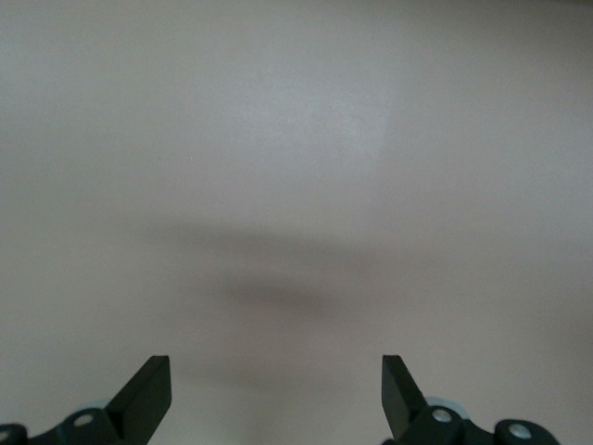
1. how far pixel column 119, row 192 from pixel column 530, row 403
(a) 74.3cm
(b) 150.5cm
a
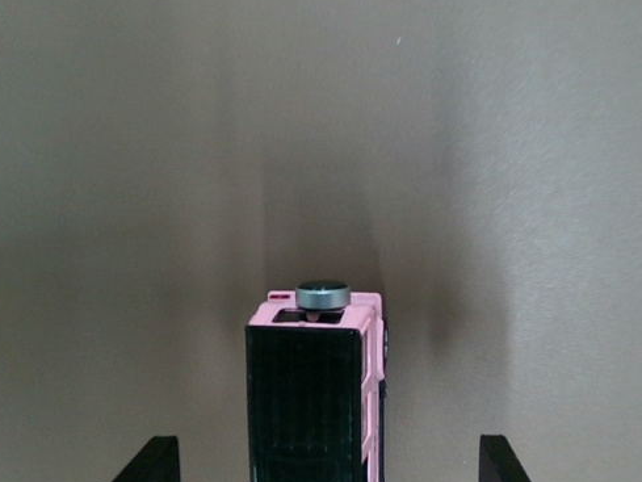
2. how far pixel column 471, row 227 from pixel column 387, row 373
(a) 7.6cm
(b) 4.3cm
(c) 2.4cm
a
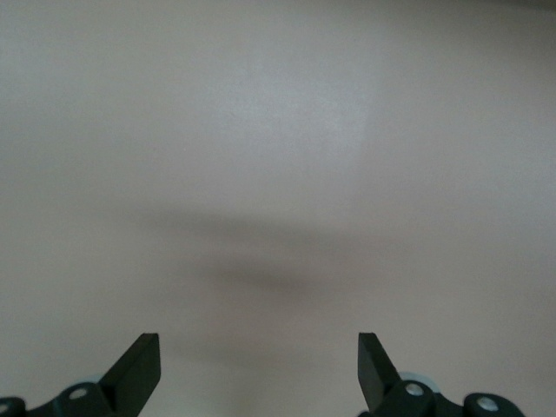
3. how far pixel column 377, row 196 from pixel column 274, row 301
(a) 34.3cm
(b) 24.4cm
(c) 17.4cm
b
